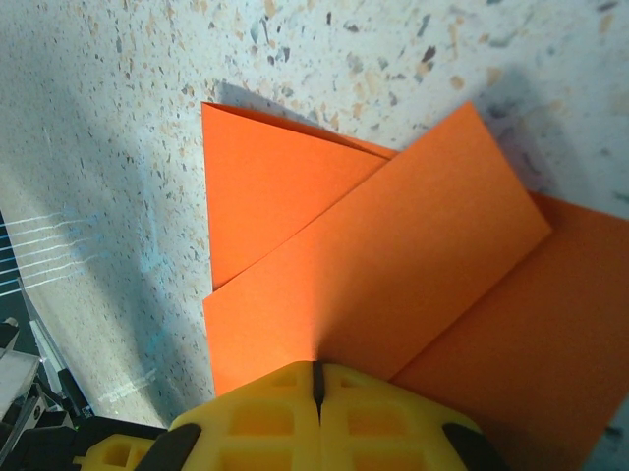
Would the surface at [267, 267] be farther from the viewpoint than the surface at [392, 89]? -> yes
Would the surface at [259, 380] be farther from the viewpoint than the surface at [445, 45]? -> yes
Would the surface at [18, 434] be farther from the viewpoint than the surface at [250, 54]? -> yes
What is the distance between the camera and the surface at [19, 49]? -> 8.4 inches
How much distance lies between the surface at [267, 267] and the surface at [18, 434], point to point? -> 6.1 inches
